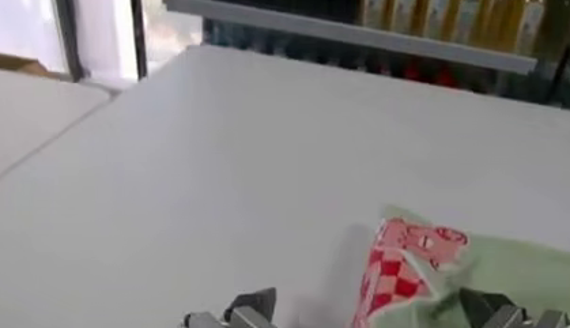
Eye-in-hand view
Q: Kindly provide the distance between pixel (538,38) and pixel (199,191). Answer in centimeters. A rough figure will do.
A: 95 centimetres
Q: Kindly provide the distance between pixel (230,12) and pixel (535,125). Answer in centimeters. A rough figure will do.
A: 77 centimetres
Q: Kindly provide the distance between pixel (498,4) and pixel (105,22). Answer in centimeters. A rough figure will do.
A: 147 centimetres
Q: What depth would a depth sensor at the camera report for pixel (105,22), in centimeters? A rough figure will do.
A: 185 centimetres
Q: Give the depth of pixel (498,4) relative to the camera. Answer in centimeters. A rough figure will do.
A: 96 centimetres
Q: Range to pixel (538,38), in centimeters? A rough figure will do.
A: 97 centimetres
Q: How far into the scene is pixel (410,60), counting from the camera, in centimeters? A rough figure will do.
A: 118 centimetres
Q: Which is more close to camera, pixel (230,12) or pixel (199,191)?
A: pixel (199,191)
